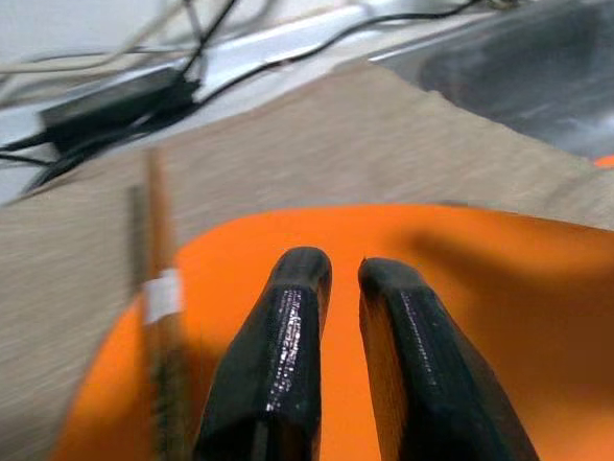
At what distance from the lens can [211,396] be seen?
0.207 ft

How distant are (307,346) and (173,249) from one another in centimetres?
17.0

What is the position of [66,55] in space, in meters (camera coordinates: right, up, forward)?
(-0.225, 0.163, 0.392)

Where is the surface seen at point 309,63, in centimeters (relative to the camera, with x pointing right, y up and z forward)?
(0.3, 18.1, 45.7)

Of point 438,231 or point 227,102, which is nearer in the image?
point 438,231

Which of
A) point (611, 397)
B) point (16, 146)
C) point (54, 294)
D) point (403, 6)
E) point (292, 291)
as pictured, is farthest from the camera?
point (403, 6)

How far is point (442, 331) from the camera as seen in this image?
2.69 inches

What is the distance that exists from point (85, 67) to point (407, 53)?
317 millimetres

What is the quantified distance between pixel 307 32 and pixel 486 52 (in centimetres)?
20.2

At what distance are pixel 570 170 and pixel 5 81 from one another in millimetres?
456

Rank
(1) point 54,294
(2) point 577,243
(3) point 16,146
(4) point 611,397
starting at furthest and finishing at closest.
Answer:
(3) point 16,146, (1) point 54,294, (2) point 577,243, (4) point 611,397

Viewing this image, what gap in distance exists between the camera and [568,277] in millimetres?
170

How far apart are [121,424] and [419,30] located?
49.5cm

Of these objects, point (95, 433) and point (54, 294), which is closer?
point (95, 433)

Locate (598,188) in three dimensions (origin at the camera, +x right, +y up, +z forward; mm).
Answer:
(152, 22, 221)

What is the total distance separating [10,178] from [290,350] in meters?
0.384

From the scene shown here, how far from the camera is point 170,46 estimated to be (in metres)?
0.415

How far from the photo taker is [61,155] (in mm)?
364

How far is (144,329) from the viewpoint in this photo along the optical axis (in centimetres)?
17.9

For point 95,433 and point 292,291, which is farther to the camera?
point 95,433

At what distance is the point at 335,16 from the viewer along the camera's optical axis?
1.596 ft

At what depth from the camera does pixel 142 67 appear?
0.414m

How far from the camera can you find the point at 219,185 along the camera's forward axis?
0.288 meters
